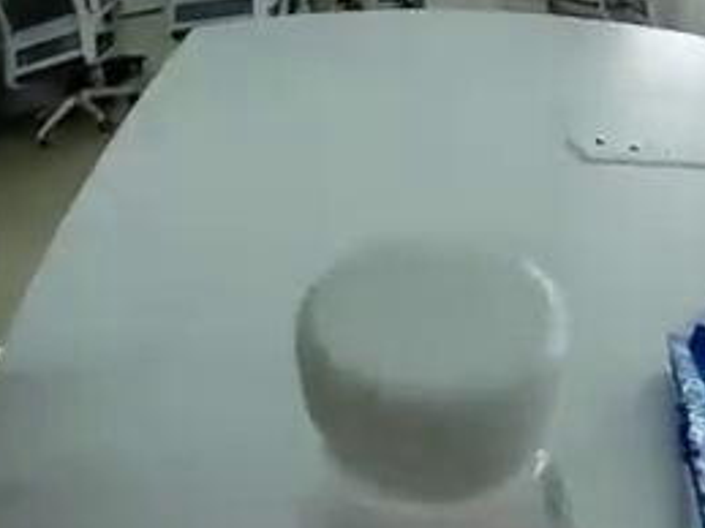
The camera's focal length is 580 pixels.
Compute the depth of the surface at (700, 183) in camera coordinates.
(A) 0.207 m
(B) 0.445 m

B

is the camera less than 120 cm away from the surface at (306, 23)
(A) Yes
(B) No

A

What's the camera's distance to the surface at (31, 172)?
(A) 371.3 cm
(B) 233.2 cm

B

